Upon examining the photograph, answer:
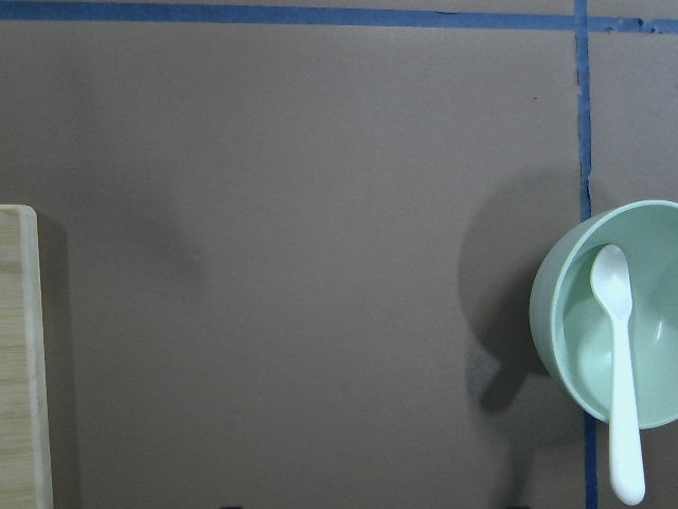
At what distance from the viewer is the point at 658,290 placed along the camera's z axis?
331 millimetres

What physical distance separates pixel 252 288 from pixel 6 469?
15.7 cm

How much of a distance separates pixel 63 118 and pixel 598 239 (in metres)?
0.326

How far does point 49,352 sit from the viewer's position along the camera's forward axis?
26.9 centimetres

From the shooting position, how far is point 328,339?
30.3cm

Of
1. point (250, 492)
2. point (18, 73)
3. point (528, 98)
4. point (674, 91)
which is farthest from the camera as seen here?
point (674, 91)

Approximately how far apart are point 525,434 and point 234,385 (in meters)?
0.199

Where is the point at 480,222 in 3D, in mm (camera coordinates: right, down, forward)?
(92, -22, 320)

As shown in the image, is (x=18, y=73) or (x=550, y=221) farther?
(x=550, y=221)

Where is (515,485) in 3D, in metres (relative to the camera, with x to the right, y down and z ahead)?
(0.120, 0.156, 0.335)

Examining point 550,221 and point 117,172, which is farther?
point 550,221

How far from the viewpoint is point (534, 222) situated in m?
0.328

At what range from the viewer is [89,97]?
0.267 metres

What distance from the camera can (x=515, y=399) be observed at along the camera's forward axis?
332 mm

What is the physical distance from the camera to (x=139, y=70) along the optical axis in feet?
0.889

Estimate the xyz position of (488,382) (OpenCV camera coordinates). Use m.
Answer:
(0.100, 0.084, 0.327)

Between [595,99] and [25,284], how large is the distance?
36.5 centimetres

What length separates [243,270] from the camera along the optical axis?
0.951 feet

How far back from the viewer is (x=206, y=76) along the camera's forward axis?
27.9cm

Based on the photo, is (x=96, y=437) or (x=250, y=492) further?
(x=250, y=492)

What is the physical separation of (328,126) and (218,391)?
0.560 feet

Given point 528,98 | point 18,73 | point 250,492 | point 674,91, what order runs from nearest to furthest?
point 18,73
point 250,492
point 528,98
point 674,91

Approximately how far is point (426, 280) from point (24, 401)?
0.770 feet
